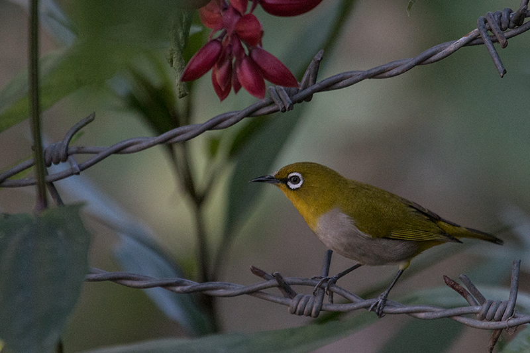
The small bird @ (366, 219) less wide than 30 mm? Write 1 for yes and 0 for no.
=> 0
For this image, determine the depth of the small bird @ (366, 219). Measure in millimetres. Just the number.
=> 326
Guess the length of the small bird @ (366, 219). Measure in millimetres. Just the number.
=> 102
